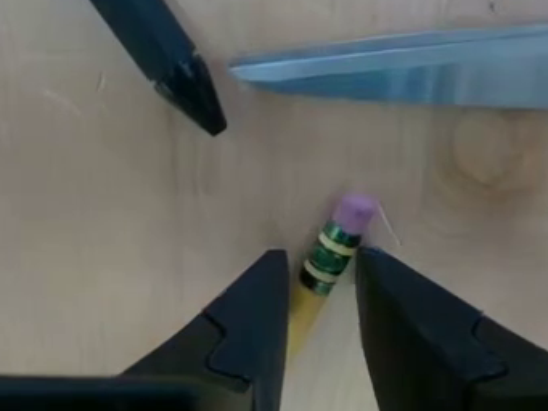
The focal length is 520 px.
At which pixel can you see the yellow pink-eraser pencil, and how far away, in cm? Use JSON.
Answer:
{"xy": [325, 259], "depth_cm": 9.8}

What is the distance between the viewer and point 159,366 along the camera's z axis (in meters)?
0.06

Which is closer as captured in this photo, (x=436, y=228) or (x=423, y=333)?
(x=423, y=333)

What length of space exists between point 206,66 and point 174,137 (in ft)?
0.04

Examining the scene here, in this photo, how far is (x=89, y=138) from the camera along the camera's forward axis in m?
0.09

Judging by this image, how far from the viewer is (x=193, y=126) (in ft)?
0.29

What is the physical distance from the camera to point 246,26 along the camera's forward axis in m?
0.08

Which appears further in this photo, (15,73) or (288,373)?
(288,373)

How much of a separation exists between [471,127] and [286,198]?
0.03 meters

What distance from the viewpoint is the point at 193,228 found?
0.318 ft

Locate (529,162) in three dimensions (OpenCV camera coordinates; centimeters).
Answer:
(4.5, -0.8, 9.4)

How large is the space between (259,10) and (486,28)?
0.121ft

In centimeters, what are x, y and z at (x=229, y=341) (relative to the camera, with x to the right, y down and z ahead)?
(-0.6, 1.7, 6.7)

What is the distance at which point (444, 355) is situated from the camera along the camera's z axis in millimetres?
65

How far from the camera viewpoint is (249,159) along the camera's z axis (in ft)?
0.30

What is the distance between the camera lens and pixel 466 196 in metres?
0.10

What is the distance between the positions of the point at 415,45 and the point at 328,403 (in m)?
0.08
